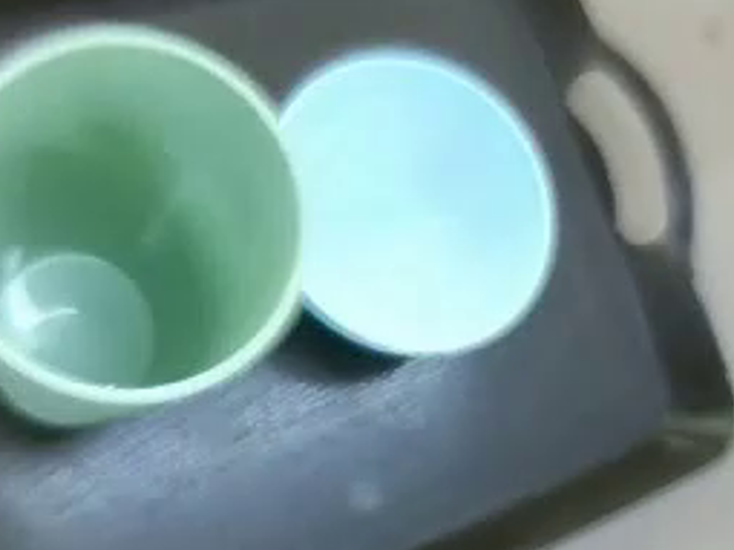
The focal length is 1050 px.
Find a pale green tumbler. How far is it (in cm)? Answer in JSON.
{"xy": [107, 188], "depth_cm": 31.6}
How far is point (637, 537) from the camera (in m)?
0.444
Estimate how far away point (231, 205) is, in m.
0.280
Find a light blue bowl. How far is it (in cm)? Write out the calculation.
Pixel: (421, 174)
Edges: (403, 47), (442, 353)
Size in the image = √((442 − 403)² + (353 − 47)²) = 308 px
Real size ≈ 11.4 cm
Depth = focal length × real size / size in the image = 1050 × 11.4 / 308 = 38.9 cm
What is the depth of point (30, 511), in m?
0.355
